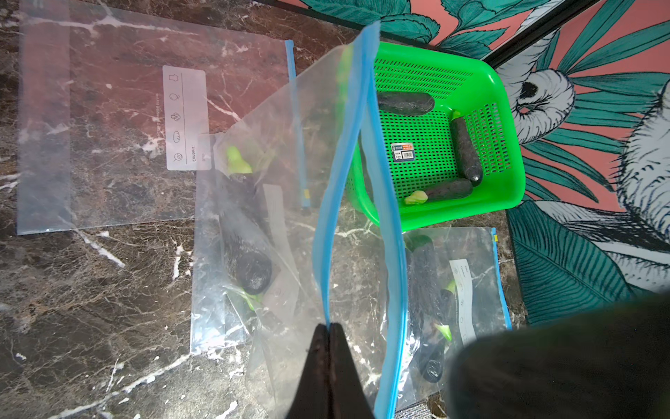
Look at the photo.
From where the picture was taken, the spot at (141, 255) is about 11.2 inches away.
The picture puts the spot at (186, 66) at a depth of 13.3 inches.
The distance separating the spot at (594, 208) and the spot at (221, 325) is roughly 29.0 inches.
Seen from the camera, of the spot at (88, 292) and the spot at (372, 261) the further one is the spot at (372, 261).
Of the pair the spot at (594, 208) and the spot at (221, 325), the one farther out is the spot at (594, 208).
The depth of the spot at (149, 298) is 11.1 inches.
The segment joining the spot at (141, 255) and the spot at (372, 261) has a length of 12.9 inches.
